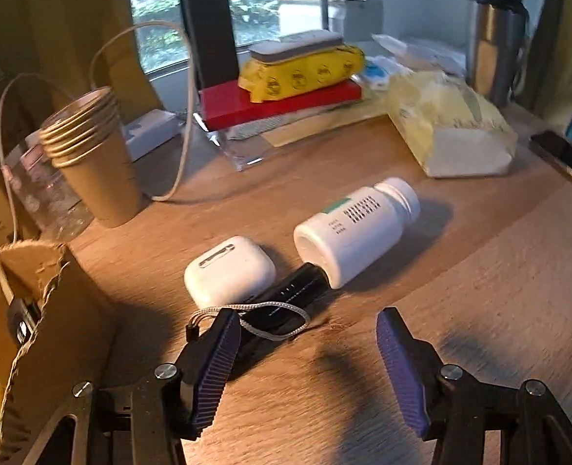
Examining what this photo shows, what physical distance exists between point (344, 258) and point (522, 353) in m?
0.124

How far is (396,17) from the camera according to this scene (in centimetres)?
165.4

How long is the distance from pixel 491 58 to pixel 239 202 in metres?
0.369

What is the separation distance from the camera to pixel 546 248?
0.547 ft

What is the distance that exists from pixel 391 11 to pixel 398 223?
2236 millimetres

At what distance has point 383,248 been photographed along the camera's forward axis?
6.55 inches

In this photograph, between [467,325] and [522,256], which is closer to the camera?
[467,325]

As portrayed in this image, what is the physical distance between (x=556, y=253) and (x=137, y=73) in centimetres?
47.4

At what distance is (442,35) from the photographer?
5.502 feet

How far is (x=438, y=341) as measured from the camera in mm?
144

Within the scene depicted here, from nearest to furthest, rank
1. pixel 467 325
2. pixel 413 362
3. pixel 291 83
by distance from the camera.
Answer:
pixel 413 362 → pixel 467 325 → pixel 291 83

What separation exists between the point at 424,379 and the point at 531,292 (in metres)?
0.148

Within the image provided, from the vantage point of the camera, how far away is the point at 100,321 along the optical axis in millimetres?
153

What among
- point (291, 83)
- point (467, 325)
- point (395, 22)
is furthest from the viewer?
point (395, 22)

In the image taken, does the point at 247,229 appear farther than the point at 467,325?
Yes

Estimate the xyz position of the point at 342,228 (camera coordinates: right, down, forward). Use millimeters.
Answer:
(29, -2, 156)

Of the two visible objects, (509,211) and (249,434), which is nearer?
(249,434)

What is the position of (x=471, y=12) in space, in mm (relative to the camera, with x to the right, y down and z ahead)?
(240, -297, 262)

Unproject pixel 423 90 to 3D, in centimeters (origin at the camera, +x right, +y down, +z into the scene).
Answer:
(12.2, -13.0, 23.0)

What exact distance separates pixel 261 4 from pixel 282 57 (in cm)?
223.1

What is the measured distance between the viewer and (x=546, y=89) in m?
0.561

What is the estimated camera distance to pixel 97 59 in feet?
0.883

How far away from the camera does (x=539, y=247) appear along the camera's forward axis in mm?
169
